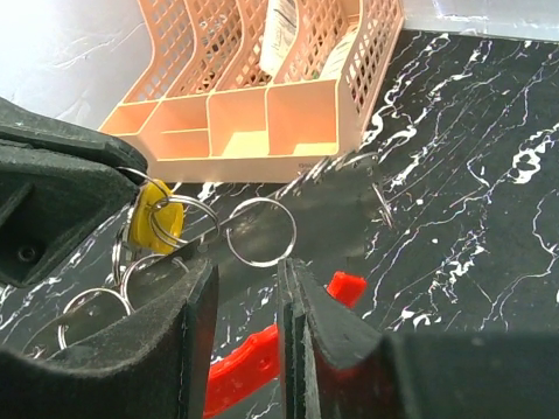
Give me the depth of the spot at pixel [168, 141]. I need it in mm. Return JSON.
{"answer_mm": 575}
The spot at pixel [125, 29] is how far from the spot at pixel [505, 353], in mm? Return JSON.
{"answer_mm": 787}
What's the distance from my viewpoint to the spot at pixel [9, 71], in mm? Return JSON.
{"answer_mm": 632}
